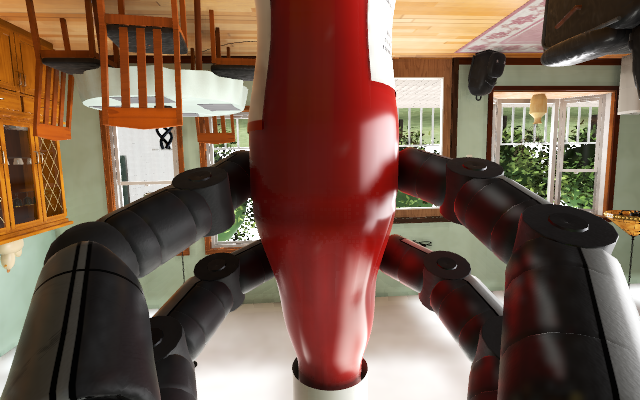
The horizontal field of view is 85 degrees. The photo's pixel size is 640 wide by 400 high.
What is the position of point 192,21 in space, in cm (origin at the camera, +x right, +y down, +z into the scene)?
(-111.2, -155.7, 306.6)

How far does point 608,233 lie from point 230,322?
13.965 feet

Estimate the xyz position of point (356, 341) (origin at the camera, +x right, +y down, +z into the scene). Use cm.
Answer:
(1.3, 4.9, 12.3)

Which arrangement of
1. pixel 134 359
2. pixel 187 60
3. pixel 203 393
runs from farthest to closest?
pixel 187 60 → pixel 203 393 → pixel 134 359

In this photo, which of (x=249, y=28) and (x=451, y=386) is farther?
(x=249, y=28)

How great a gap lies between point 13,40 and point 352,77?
4.133 metres

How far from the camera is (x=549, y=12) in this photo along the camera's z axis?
249.8 centimetres

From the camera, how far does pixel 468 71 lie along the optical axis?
4371mm

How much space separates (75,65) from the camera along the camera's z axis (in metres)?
2.675

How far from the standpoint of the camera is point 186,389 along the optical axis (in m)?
0.088

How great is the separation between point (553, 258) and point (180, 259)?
4.666m

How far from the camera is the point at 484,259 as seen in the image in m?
4.674

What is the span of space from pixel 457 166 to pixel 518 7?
3585 mm

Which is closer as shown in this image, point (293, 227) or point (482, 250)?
point (293, 227)

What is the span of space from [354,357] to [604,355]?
9.3cm

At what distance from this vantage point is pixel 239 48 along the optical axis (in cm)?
382.8

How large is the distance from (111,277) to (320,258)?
0.172ft

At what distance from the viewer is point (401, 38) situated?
11.819ft

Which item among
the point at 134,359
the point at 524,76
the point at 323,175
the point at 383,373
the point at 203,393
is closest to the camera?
the point at 134,359

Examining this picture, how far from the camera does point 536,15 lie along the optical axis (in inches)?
120.51

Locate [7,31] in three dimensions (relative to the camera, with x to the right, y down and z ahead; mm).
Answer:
(-2610, -1407, 2936)

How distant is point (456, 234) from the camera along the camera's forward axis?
4600mm

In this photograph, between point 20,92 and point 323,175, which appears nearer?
point 323,175
